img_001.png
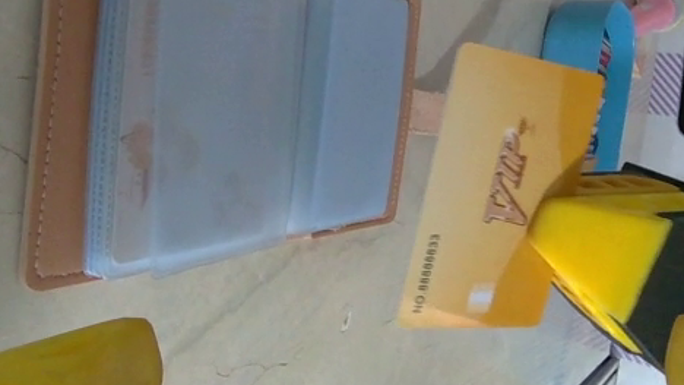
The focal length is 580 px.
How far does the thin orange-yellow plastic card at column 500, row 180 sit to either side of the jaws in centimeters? 2.7 to the right
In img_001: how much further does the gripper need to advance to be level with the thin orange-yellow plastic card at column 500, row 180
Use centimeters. 8.0
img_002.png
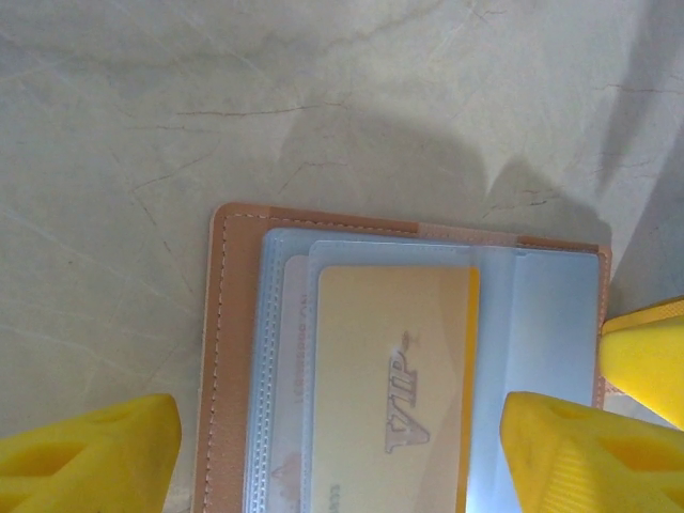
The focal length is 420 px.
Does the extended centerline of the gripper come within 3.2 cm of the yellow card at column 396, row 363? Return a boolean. True
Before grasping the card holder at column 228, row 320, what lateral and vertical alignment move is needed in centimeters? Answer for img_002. 2.8 to the left; 1.2 up
